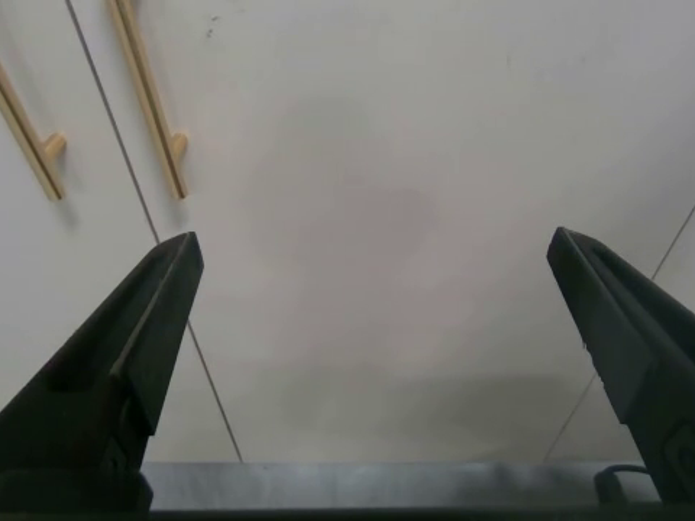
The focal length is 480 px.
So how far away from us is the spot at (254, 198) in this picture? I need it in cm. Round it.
About 33 cm.
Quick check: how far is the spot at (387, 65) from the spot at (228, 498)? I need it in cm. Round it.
About 70 cm.
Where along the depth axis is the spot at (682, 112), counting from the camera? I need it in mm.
About 290 mm.
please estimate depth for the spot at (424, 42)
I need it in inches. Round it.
About 10 in.
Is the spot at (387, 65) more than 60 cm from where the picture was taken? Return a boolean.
False
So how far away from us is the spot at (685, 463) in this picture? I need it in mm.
About 81 mm.
